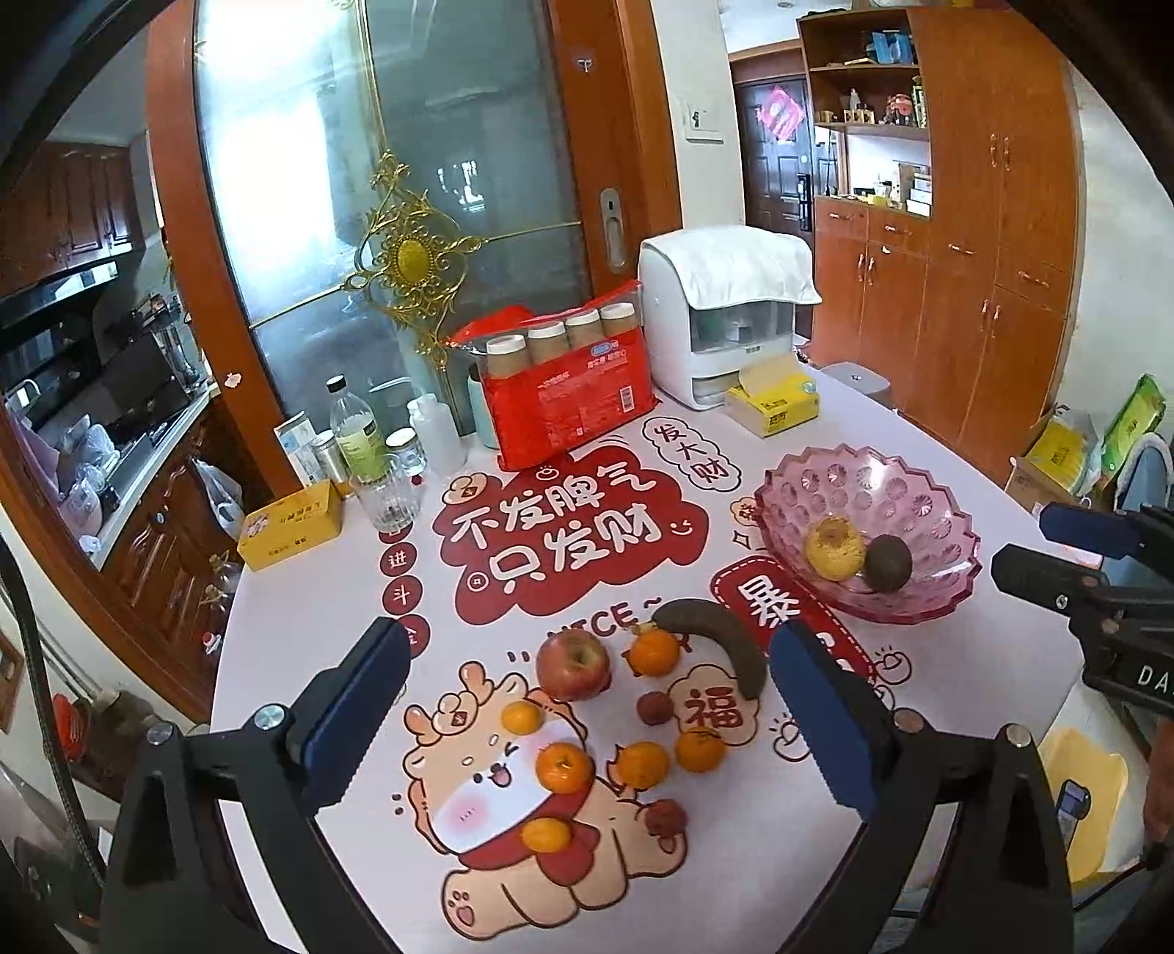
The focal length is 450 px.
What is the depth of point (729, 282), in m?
0.589
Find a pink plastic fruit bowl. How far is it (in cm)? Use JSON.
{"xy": [882, 494], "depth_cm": 47.9}
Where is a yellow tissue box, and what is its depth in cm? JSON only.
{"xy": [287, 528], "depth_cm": 57.1}
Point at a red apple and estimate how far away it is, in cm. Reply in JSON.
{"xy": [572, 664], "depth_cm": 35.9}
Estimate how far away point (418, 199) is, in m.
0.563
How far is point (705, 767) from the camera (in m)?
0.297
